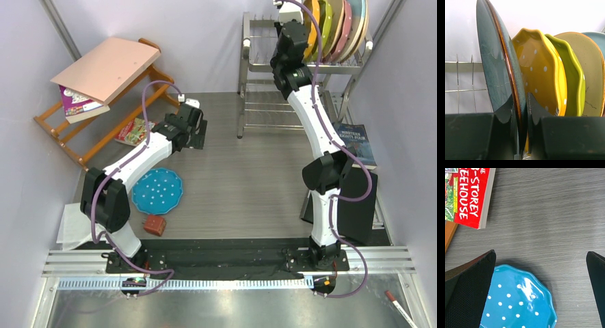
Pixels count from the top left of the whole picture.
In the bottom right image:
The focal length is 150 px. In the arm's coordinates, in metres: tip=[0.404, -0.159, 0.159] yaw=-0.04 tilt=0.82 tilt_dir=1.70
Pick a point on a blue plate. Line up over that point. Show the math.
Blue plate: at (518, 304)
Spot straight below the gripper: (556, 240)
Offset right in the image: about -0.076 m
Offset up in the image: about -0.135 m
Image right, in the arm's axes = (cos(yaw), sin(yaw)) = (cos(-0.04), sin(-0.04)) = (0.999, -0.040)
Image up, in the arm's axes = (-sin(yaw), cos(yaw)) = (0.040, 0.999)
Move = offset right * image right + offset up * image up = -0.076 * (0.999, -0.040) + (-0.135) * (0.040, 0.999) = (-0.081, -0.132) m
New position = tip + move = (0.404, -0.159) + (-0.081, -0.132) = (0.323, -0.291) m
Length of the move = sqrt((-0.081)^2 + (-0.132)^2) = 0.155 m
Lined up to begin with (within 0.02 m)? 0.155 >= 0.02, so no
